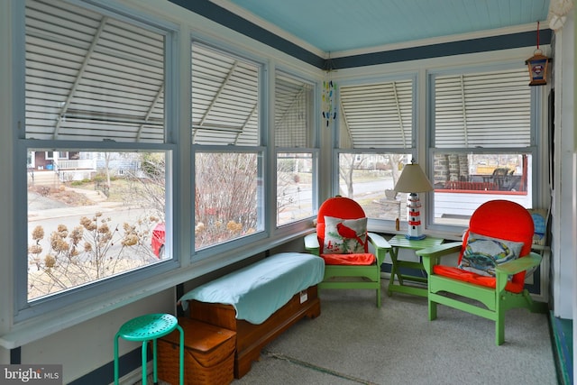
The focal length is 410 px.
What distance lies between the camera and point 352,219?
4.12 metres

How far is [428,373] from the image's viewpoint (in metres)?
2.60

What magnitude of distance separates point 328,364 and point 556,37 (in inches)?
116

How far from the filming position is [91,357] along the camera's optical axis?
91.0 inches

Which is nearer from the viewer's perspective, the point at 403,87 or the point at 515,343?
the point at 515,343

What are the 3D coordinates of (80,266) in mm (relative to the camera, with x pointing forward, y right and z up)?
(2266, -1150, -409)

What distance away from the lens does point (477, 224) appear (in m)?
3.61

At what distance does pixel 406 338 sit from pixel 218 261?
60.5 inches

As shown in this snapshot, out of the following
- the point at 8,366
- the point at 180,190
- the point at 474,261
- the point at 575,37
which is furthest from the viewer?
the point at 474,261

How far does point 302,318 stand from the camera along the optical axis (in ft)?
11.3

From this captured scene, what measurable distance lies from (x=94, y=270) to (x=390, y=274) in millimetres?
2913

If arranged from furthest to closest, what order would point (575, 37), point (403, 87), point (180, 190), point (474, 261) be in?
point (403, 87)
point (474, 261)
point (180, 190)
point (575, 37)

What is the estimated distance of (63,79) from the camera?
2.14m

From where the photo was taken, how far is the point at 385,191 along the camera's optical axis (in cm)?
457

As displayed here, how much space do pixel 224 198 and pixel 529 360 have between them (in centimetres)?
247

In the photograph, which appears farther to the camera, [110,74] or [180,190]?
[180,190]

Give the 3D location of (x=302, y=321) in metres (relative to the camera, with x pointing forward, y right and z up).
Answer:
(3.43, 0.12, -1.08)

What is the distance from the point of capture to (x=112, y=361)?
2428mm

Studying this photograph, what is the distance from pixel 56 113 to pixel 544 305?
157 inches

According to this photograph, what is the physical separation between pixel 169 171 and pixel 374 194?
2.59 m

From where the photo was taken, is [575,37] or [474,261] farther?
[474,261]

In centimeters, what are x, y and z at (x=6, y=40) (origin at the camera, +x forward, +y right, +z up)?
(187, -129, 70)

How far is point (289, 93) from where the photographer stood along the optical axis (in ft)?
13.8
